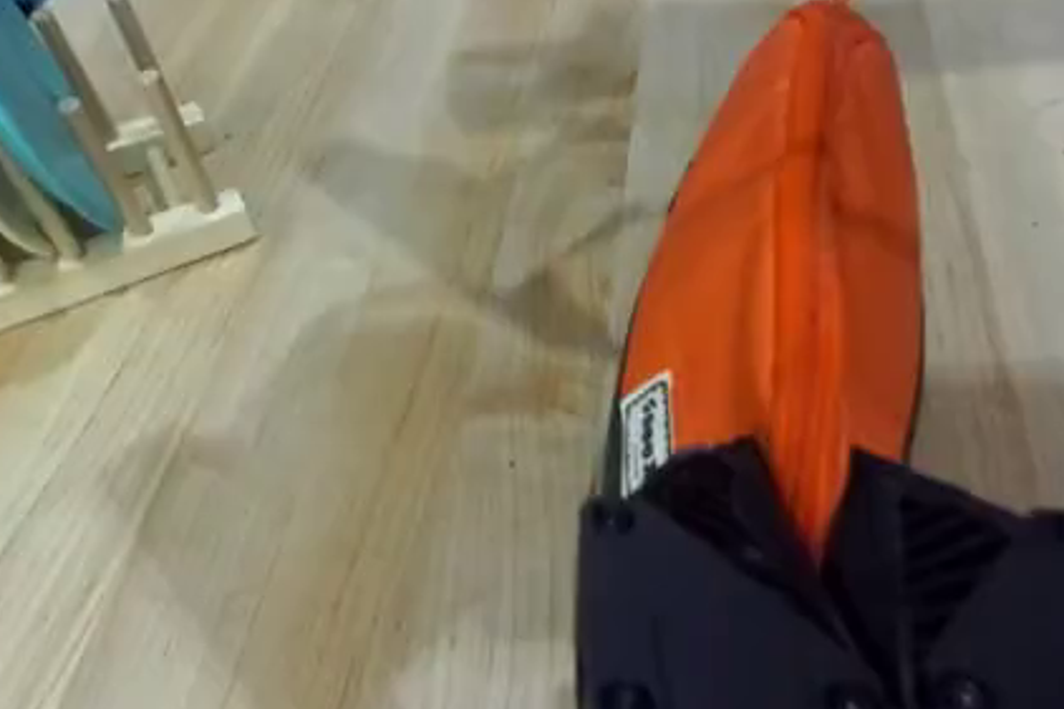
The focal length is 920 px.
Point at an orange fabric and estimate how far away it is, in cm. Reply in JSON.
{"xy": [777, 316], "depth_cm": 19.6}
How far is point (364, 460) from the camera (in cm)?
29.5
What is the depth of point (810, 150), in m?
0.209
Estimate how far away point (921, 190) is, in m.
0.367
